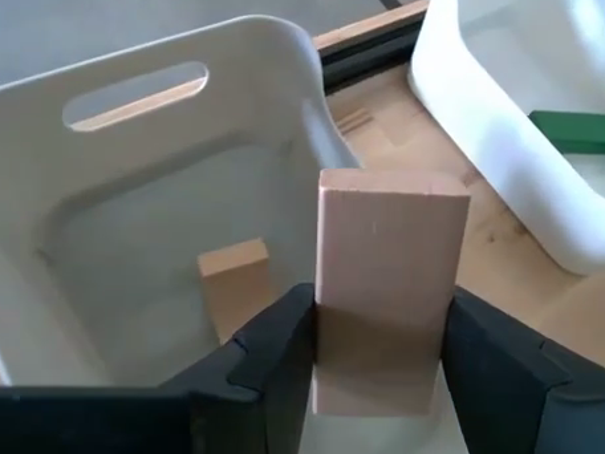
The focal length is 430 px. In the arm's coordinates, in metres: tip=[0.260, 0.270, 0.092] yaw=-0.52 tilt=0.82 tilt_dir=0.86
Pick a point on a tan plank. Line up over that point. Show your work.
Tan plank: pixel (386, 287)
Spot straight below the gripper: (380, 306)
Gap right in the picture ≈ -0.004 m
Gap up in the picture ≈ -0.001 m
Picture right, in the arm's axes = (cos(yaw), sin(yaw)) = (cos(-0.52), sin(-0.52)) = (0.868, -0.497)
Picture up, in the arm's axes = (-sin(yaw), cos(yaw)) = (0.497, 0.868)
Move = gap right * picture right + gap up * picture up = -0.004 * (0.868, -0.497) + (-0.001) * (0.497, 0.868) = (-0.004, 0.001) m
Goal = tip + move = (0.260, 0.270) + (-0.004, 0.001) = (0.256, 0.271) m
Length of the move = sqrt((-0.004)^2 + 0.001^2) = 0.004 m
Lined up before the move (within 0.02 m)? 0.004 < 0.02, so yes
